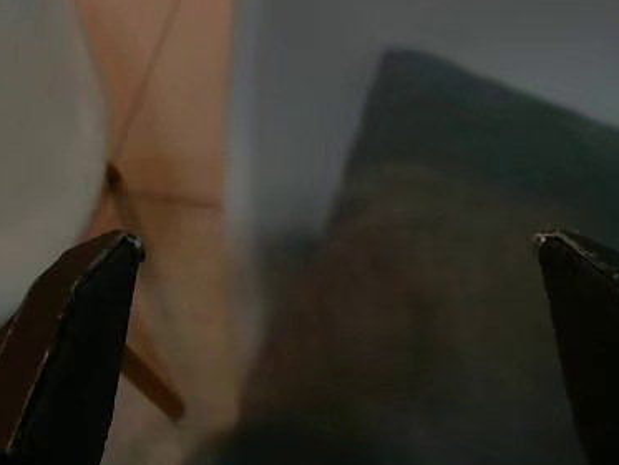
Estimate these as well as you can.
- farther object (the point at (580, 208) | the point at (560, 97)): the point at (560, 97)
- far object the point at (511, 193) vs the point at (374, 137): the point at (374, 137)
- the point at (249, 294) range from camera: 35.7 cm
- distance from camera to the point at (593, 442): 9.4 cm
